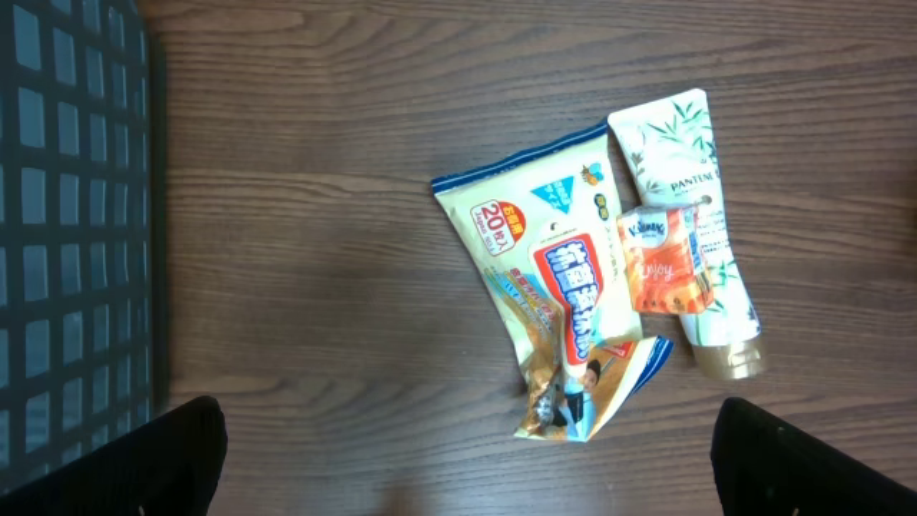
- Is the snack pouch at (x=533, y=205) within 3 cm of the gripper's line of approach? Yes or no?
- No.
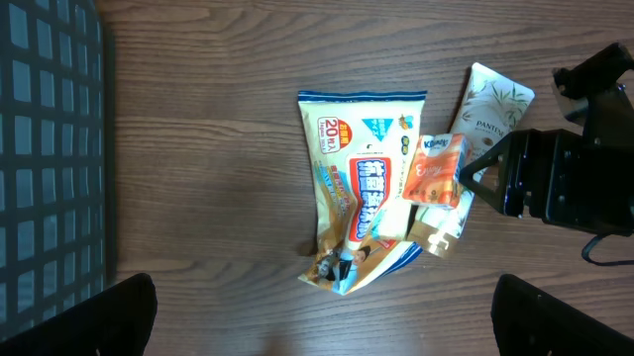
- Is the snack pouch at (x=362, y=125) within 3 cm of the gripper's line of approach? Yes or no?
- No.
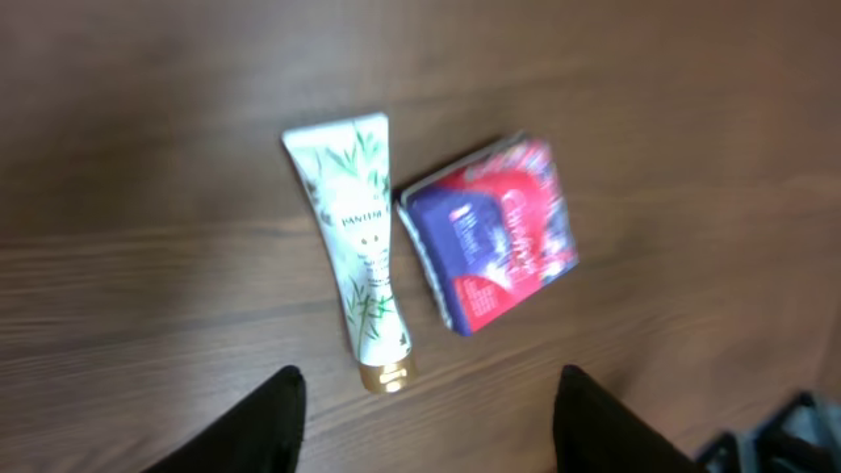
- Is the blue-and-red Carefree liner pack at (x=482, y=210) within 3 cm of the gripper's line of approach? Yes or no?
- No.
